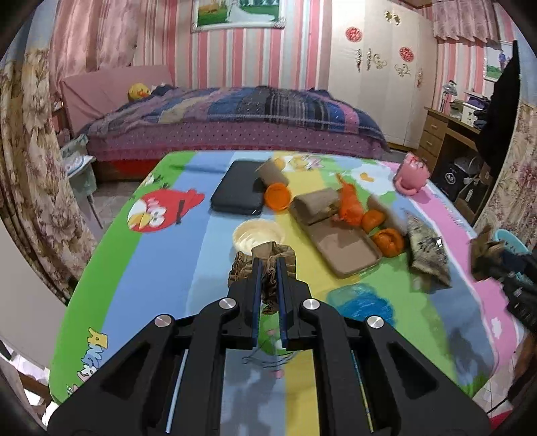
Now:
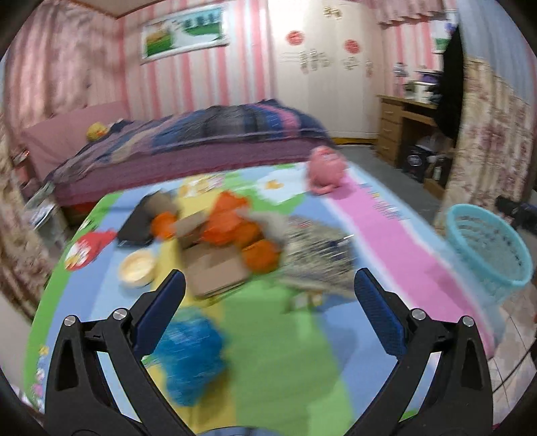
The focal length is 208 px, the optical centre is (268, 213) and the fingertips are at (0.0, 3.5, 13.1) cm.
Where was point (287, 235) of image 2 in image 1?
[410, 227]
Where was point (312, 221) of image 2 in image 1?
[418, 219]
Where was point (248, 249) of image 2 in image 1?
[380, 233]
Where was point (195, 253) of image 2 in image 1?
[321, 230]
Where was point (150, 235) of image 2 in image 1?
[260, 205]
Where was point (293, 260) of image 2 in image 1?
[419, 248]
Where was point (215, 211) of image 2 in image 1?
[345, 192]
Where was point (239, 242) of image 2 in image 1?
[367, 226]
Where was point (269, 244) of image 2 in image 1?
[396, 232]
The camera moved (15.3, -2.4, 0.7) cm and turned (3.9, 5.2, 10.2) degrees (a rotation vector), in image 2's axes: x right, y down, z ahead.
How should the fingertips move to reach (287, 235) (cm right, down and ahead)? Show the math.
Match in image 1: (410, 227)
Lens distortion: too large to triangulate
Depth ≈ 25.4 cm
Right of the camera = (x - centre x) × depth / focal length = (287 - 268) × 25.4 / 208 = 2.3 cm
Down from the camera = (y - centre y) × depth / focal length = (235 - 213) × 25.4 / 208 = 2.7 cm
Offset = (right, down, depth) - fingertips = (2.3, 2.7, 25.4) - (0.0, 3.5, 13.1) = (2.3, -0.8, 12.3) cm
Is that point where the fingertips would close? no
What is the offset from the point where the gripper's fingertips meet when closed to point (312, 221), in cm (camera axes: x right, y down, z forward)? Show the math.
Match in image 1: (418, 219)
Lens distortion: too large to triangulate
Depth ≈ 28.3 cm
Right of the camera ≈ 6.2 cm
Down from the camera ≈ 1.2 cm
Offset = (right, down, depth) - fingertips = (6.2, 1.2, 28.3) - (0.0, 3.5, 13.1) = (6.2, -2.3, 15.2) cm
Is that point where the fingertips would close? no
